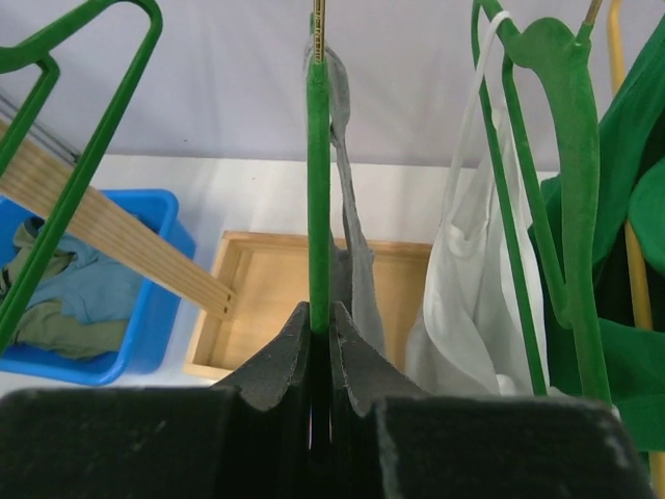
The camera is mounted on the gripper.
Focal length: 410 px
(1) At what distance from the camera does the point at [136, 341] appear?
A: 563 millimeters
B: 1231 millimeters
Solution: A
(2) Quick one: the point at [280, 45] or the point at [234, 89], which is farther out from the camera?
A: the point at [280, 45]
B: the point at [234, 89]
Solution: B
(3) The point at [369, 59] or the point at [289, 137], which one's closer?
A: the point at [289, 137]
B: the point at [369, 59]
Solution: B
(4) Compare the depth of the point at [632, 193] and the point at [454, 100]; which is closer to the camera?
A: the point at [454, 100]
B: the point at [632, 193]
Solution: B
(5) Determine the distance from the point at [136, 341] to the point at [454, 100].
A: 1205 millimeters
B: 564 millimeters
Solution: B
